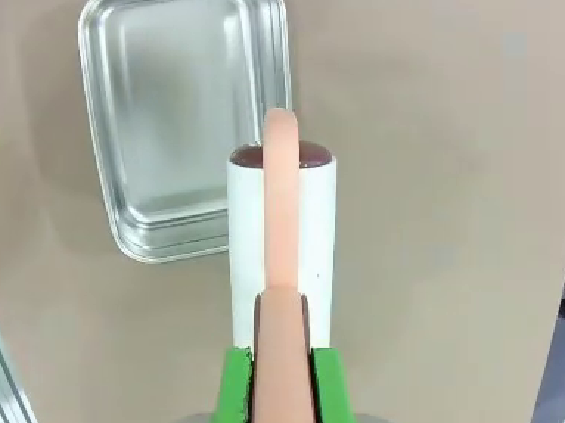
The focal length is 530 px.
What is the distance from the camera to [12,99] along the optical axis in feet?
1.111

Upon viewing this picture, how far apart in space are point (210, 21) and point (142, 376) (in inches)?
11.87

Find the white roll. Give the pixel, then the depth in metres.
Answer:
[317, 233], 0.202 metres

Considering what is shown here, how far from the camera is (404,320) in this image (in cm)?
51.7

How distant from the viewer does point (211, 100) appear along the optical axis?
384 millimetres

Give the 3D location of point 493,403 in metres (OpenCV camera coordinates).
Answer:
(0.272, 0.244, 0.619)

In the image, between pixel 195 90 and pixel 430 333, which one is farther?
pixel 430 333

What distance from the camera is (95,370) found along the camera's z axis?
0.428 metres

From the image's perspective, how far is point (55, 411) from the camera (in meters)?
0.429

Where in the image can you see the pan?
(185, 112)

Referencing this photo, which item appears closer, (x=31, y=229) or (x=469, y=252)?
(x=31, y=229)

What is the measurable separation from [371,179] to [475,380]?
0.312 metres

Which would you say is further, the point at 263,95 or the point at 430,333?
the point at 430,333

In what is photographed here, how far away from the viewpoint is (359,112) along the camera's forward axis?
42.7 centimetres

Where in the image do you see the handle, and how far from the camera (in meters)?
[276, 378], 0.128 meters

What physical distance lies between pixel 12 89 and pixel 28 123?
0.028 metres

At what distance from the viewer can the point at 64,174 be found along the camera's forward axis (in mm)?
369

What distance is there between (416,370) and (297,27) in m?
0.377

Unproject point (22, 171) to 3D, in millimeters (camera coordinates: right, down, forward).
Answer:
(-189, -32, 358)

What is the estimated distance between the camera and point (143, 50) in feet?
1.171
